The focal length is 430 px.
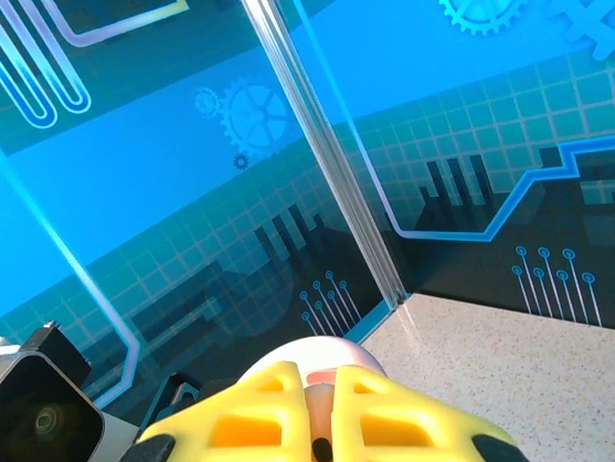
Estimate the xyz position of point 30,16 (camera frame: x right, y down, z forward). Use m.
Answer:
(-0.405, -0.314, 0.630)

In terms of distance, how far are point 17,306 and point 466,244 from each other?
724 millimetres

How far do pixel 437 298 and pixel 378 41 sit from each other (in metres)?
0.514

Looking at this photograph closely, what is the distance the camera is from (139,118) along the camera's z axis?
2.348 ft

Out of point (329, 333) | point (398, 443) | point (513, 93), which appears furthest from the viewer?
point (329, 333)

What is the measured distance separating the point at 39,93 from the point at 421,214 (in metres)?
0.661

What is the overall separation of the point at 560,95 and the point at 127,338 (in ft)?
2.362

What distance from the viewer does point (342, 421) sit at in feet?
0.220

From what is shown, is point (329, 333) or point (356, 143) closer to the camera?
point (356, 143)

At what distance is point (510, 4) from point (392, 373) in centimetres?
58.3

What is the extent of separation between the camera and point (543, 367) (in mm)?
616

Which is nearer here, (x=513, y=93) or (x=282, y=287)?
(x=513, y=93)

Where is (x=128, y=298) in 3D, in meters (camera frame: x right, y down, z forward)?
(-0.293, 0.111, 0.712)

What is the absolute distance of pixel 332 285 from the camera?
927mm

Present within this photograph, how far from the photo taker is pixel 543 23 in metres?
0.488

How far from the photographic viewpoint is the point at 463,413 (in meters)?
0.069

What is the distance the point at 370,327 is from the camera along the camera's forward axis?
3.055ft

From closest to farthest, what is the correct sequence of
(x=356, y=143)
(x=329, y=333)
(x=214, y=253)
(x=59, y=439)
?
(x=59, y=439) < (x=214, y=253) < (x=356, y=143) < (x=329, y=333)

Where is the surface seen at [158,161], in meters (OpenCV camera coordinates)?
(-0.252, -0.117, 0.733)

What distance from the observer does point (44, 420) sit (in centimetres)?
12.7

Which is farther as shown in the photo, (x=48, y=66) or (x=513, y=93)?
(x=48, y=66)

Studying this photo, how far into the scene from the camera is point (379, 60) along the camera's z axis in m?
0.695

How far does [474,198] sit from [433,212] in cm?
9.9
